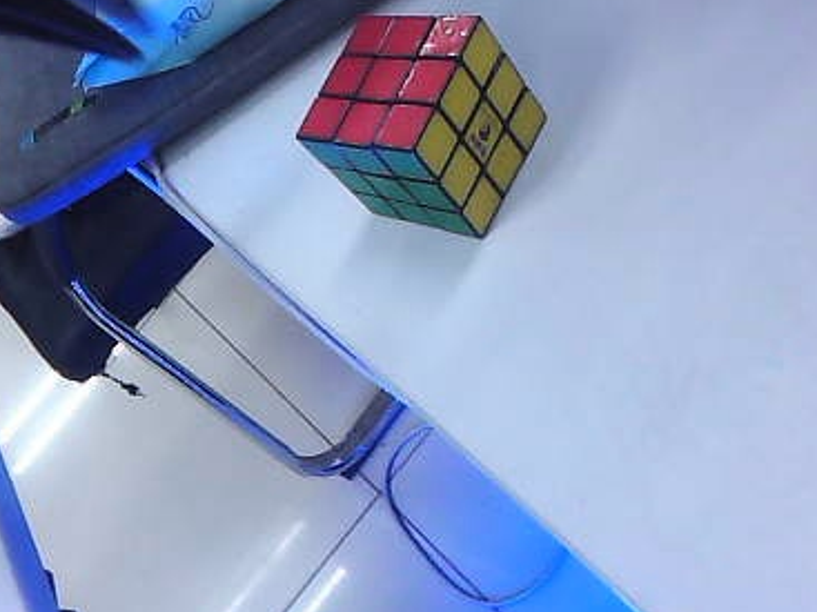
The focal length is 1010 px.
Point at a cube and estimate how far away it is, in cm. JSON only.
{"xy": [424, 119], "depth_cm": 34.0}
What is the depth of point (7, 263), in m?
1.137
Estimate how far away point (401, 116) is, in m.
0.348
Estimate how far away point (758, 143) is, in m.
0.334
